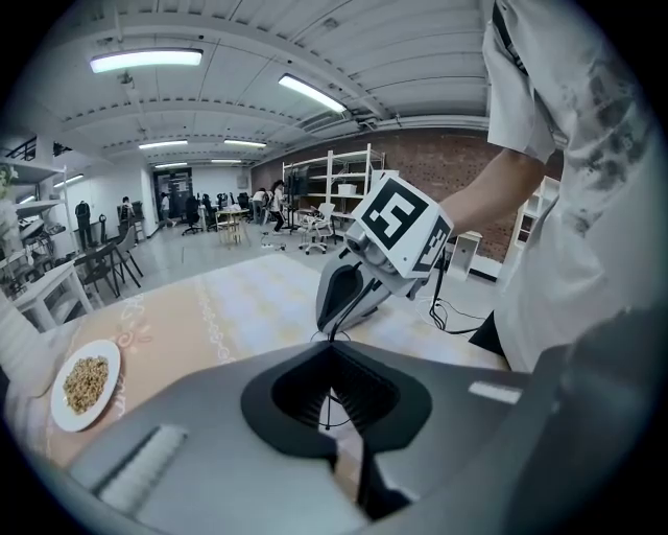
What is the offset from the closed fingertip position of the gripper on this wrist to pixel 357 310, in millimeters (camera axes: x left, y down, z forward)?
(-25, 1, 64)

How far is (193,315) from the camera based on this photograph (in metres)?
0.210

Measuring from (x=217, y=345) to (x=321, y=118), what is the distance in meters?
4.321

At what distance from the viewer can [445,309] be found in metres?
1.423

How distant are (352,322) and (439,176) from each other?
3.421 m

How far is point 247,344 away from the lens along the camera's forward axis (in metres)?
0.182

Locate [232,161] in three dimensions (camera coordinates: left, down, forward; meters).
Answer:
(3.530, -3.731, 4.621)

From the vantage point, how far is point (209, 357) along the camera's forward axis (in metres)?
0.151

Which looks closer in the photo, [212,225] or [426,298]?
[426,298]

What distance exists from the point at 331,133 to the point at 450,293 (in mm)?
4354

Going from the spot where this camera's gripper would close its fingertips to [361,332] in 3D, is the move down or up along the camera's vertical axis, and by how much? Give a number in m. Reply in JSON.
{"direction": "down", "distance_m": 0.048}

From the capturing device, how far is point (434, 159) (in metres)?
2.316

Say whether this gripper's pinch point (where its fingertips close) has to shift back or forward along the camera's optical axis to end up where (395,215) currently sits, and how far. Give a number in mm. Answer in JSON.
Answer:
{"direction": "forward", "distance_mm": 23}

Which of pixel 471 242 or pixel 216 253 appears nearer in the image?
pixel 471 242

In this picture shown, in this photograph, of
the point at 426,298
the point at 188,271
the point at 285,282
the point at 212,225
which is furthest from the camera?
the point at 212,225

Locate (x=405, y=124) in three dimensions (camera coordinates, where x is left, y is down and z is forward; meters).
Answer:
(-1.530, -2.757, 2.331)

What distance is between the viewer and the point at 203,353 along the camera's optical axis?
15.4 cm

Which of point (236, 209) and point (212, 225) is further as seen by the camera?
point (212, 225)

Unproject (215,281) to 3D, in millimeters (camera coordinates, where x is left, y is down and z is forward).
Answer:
(257, 42, 311)

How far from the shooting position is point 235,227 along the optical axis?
3.010 metres

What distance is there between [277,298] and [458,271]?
2.871 metres

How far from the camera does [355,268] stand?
0.194m

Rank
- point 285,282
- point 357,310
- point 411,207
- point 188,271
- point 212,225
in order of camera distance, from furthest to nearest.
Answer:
point 212,225 > point 188,271 > point 285,282 > point 357,310 > point 411,207

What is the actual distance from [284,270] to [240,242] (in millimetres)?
3356

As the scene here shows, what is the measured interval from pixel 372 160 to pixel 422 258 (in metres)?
3.795

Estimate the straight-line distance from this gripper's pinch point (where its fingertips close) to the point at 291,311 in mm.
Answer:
157

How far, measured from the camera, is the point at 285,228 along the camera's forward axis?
164.35 inches
